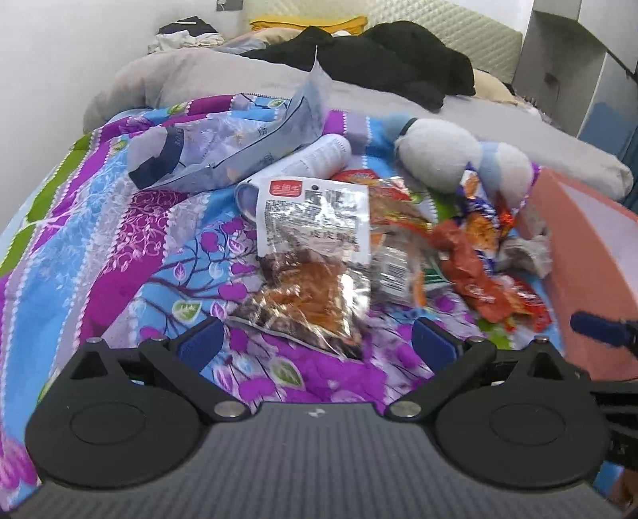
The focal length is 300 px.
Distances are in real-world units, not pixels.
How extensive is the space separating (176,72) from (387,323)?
65.4 cm

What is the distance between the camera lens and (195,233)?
294mm

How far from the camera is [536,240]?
31.6 cm

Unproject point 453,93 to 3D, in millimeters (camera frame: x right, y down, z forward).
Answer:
(432, -503, 794)

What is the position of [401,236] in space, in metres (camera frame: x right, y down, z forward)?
(0.087, -0.015, 0.309)

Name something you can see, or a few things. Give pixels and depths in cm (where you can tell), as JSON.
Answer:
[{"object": "clear packet", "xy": [311, 256]}, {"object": "grey duvet", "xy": [199, 76], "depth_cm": 52.9}, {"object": "clear plastic bag", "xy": [239, 148]}]

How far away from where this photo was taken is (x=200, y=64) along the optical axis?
0.54 m

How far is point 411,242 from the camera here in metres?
0.31

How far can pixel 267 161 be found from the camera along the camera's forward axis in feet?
1.14

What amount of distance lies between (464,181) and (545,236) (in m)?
0.14

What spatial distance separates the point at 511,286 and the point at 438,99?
0.56 metres

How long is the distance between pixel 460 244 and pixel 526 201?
195mm

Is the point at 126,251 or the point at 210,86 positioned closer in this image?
the point at 126,251

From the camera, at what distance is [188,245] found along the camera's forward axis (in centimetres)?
26.9

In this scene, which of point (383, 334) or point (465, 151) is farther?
point (465, 151)

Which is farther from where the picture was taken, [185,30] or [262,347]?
[185,30]

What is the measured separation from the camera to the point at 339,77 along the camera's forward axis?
63.0cm

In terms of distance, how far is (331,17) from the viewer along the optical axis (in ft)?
4.43
